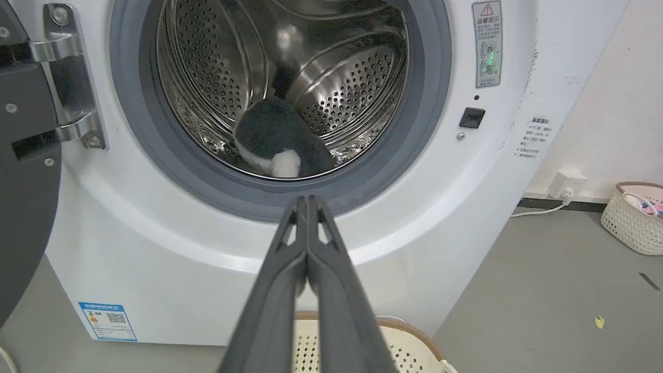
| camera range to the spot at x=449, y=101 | 33.0 cm |
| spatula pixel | not in this picture |
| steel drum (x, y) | x=211, y=65 |
